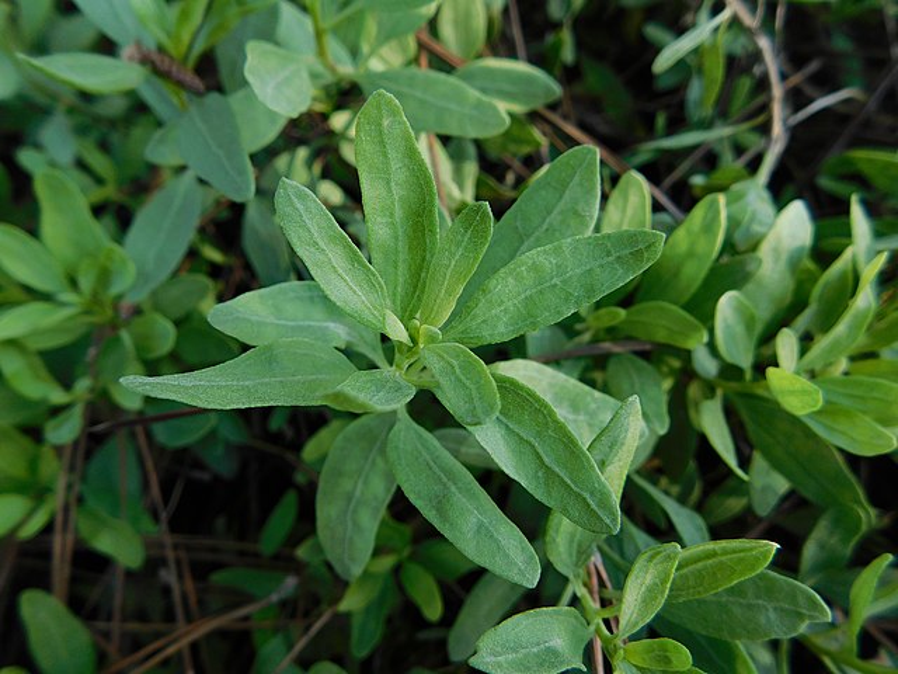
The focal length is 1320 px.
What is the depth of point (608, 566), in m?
0.320
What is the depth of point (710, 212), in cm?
31.1
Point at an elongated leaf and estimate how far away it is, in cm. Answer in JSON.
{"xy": [254, 377], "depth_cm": 25.7}
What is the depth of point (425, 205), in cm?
26.3
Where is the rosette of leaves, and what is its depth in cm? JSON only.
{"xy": [425, 344], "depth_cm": 26.4}
